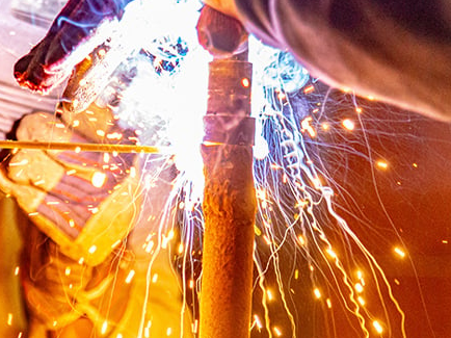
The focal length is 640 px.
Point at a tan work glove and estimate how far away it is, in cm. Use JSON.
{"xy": [73, 222], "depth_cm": 57.1}
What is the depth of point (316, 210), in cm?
54.4
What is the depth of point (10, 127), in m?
0.574
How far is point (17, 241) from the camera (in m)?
0.617
